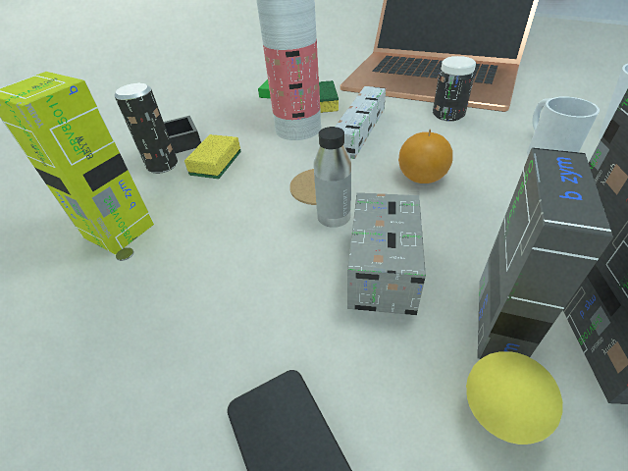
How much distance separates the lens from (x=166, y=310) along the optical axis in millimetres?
413

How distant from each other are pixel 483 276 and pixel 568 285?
0.141m

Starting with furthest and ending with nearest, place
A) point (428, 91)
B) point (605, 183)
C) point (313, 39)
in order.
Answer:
point (428, 91)
point (313, 39)
point (605, 183)

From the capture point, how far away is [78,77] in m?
0.995

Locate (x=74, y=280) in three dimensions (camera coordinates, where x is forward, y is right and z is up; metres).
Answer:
(0.455, -0.298, -0.055)

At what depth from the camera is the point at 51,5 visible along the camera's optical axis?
175.3 cm

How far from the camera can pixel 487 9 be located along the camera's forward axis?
0.845 metres

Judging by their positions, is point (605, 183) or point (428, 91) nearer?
point (605, 183)

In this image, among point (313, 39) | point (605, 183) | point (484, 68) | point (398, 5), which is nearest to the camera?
point (605, 183)

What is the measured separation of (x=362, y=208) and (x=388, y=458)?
24.4 centimetres

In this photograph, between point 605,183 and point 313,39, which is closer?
point 605,183

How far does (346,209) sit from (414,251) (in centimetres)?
14.1

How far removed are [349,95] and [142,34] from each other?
90.4 cm

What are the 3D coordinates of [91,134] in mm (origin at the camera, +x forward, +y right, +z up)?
(407, -247, 112)

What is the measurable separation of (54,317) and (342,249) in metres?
0.342

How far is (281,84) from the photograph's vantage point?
606 millimetres

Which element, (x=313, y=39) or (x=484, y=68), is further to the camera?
(x=484, y=68)

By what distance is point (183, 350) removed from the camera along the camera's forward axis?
0.375 meters

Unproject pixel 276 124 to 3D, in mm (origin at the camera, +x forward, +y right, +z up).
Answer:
(673, -69, 205)

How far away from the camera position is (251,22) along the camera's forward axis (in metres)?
1.300

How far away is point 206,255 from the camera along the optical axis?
47.2 centimetres

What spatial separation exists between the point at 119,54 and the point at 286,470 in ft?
4.106

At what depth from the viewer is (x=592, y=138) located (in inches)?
24.19
